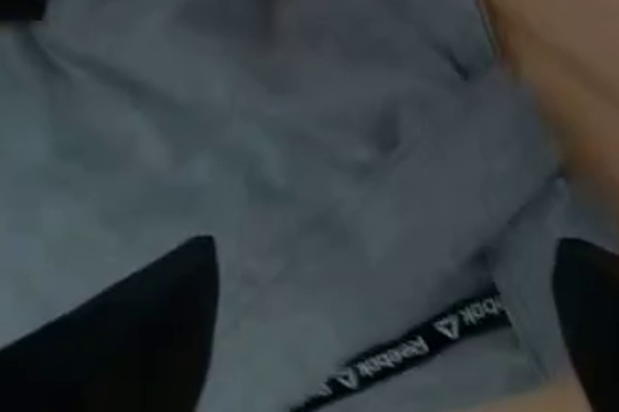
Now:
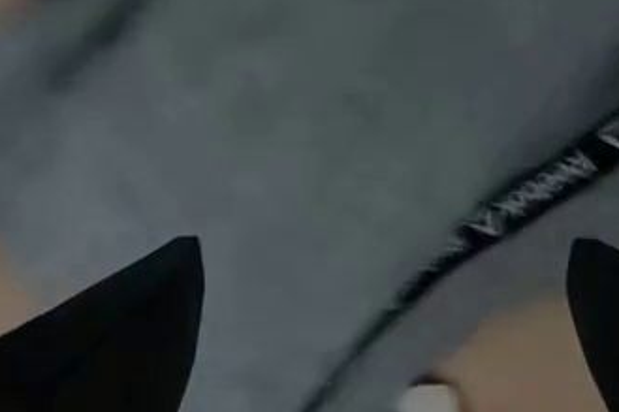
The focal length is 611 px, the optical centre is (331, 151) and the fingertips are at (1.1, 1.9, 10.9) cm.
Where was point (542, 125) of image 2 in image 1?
[392, 318]
